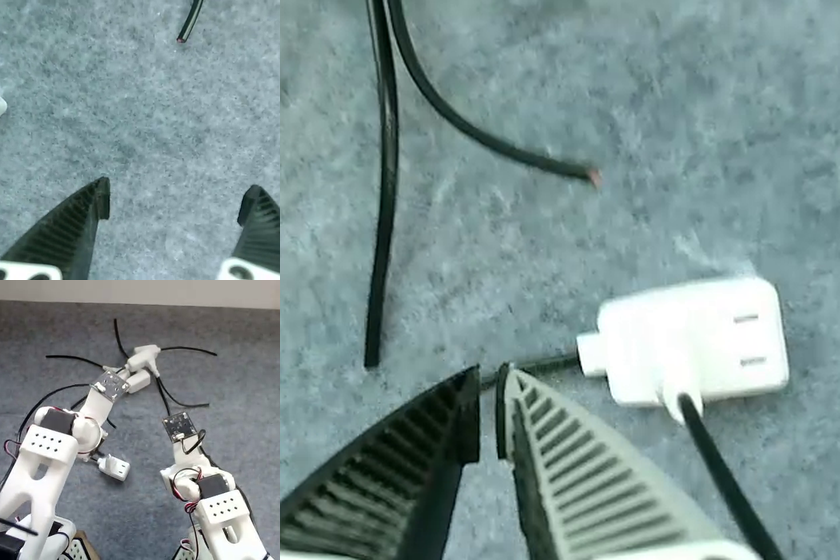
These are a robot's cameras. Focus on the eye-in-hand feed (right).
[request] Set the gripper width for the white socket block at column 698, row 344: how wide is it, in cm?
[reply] About 3.1 cm.
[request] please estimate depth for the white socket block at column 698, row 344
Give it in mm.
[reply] About 163 mm.
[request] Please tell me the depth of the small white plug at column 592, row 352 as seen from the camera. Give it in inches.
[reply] About 6.9 in.
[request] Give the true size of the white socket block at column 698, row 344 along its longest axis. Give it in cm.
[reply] About 5.4 cm.
